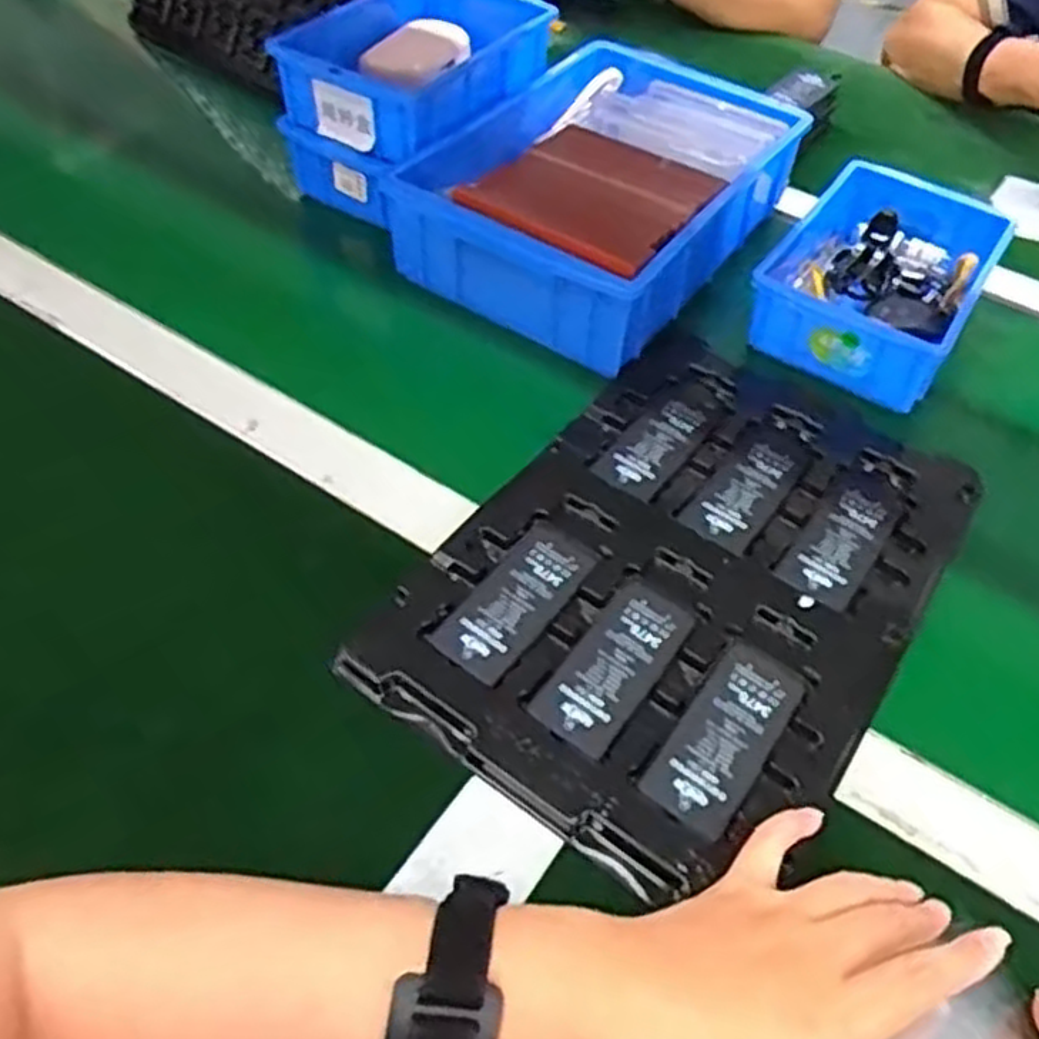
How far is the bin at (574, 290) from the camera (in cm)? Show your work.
Opposite edges: (407, 164), (689, 301)
Actual size ≈ 24.4 cm
Size in pixels = √((689 − 407)² + (301 − 164)²) = 314 px
Focal length ≈ 930 px
Depth = focal length × actual size / size in pixels = 930 × 24.4 / 314 = 72.3 cm
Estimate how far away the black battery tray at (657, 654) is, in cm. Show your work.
Opposite edges: (855, 411), (546, 827)
Actual size ≈ 29.7 cm
Size in pixels = √((855 − 546)² + (827 − 411)²) = 518 px
Depth = focal length × actual size / size in pixels = 930 × 29.7 / 518 = 53.3 cm
